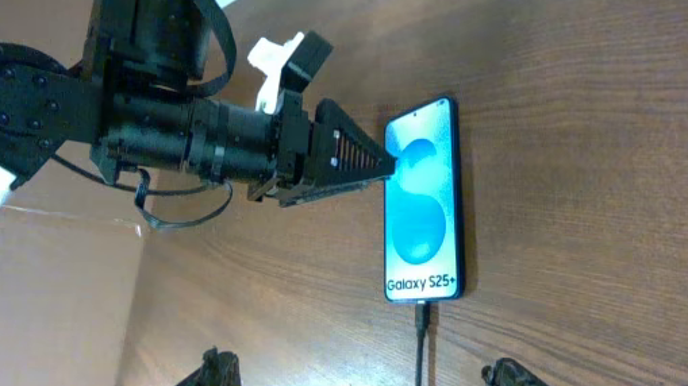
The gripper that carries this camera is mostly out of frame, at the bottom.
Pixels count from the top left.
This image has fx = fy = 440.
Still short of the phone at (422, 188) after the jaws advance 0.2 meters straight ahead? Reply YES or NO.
YES
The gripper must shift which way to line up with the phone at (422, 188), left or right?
right
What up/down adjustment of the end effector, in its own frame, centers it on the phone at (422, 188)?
0.055 meters down
